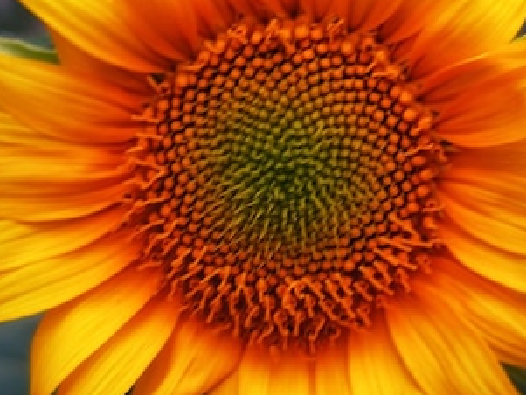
From this vantage point, how far off is the sunflower head?
Answer: I'd say 36.6 cm.
From this vantage point, how far off is the surface at (516, 247)?
Answer: I'd say 32.8 cm.
From this vantage point, how far off is the surface at (208, 348)?
Answer: I'd say 35.0 cm.
From this vantage point, how far off is the surface at (186, 102)?
Answer: I'd say 36.3 cm.
From this vantage point, how far off is the yellow petal at (525, 322)?
Answer: I'd say 32.3 cm.
